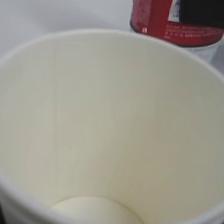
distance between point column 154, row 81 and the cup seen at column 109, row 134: 3.1 cm
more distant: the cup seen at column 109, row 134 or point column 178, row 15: Point column 178, row 15
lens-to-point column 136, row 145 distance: 14.0 cm
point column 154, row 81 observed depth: 12.1 cm
